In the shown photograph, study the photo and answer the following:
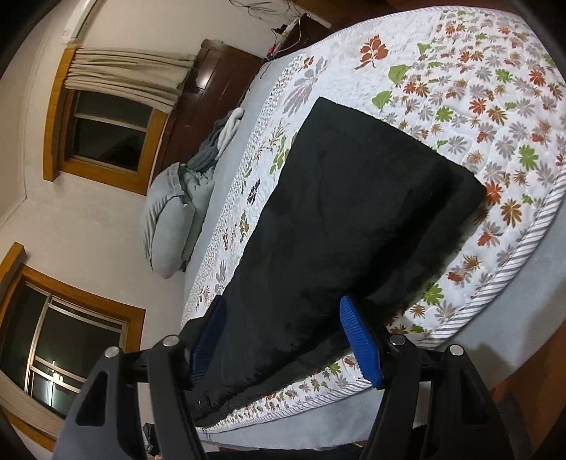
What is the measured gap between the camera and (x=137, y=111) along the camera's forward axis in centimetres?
156.0

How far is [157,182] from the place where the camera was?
4.317ft

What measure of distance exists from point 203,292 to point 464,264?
937 mm

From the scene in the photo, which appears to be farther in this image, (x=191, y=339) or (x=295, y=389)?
(x=295, y=389)

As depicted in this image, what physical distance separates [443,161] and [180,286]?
8.230ft

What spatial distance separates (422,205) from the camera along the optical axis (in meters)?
0.099

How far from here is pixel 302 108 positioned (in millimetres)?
350

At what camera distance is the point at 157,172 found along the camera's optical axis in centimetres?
190.5

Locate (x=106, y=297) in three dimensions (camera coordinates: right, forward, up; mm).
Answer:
(-1757, 1589, -563)

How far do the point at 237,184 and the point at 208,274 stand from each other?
1.294ft

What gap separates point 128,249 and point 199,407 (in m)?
2.370

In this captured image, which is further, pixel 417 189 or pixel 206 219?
pixel 206 219

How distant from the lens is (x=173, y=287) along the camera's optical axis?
7.036ft

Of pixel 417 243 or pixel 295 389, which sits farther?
pixel 295 389

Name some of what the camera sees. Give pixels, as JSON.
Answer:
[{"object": "pants", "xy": [347, 212]}, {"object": "quilt", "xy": [495, 106]}]

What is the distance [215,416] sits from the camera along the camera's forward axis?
0.398 meters

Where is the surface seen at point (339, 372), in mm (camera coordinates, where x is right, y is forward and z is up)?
(48, 156, -111)

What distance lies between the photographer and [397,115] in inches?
5.63
